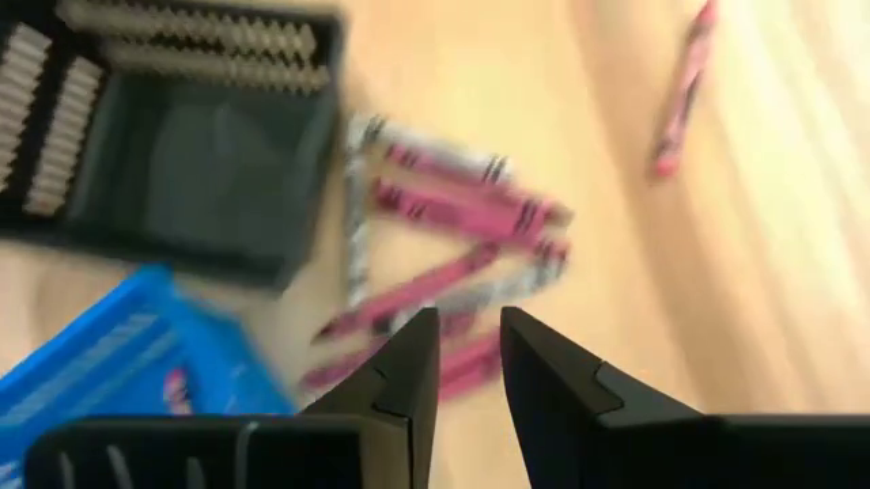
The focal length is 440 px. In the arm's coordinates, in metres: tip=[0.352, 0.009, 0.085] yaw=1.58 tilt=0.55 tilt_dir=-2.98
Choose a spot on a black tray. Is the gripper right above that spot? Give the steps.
Black tray: pixel (192, 197)
Going straight down, the gripper lands at: (476, 325)
Offset right in the image: about -0.140 m
Offset up in the image: about 0.062 m
Image right, in the arm's axes = (cos(yaw), sin(yaw)) = (cos(1.58), sin(1.58)) = (-0.009, 1.000)
Image up, in the arm's axes = (-sin(yaw), cos(yaw)) = (-1.000, -0.009)
Move = offset right * image right + offset up * image up = -0.140 * (-0.009, 1.000) + 0.062 * (-1.000, -0.009) = (-0.061, -0.141) m
Goal = tip + move = (0.352, 0.009) + (-0.061, -0.141) = (0.291, -0.132) m
Distance to move = sqrt((-0.061)^2 + (-0.141)^2) = 0.154 m
Lined up (within 0.02 m)? 0.154 >= 0.02, so no
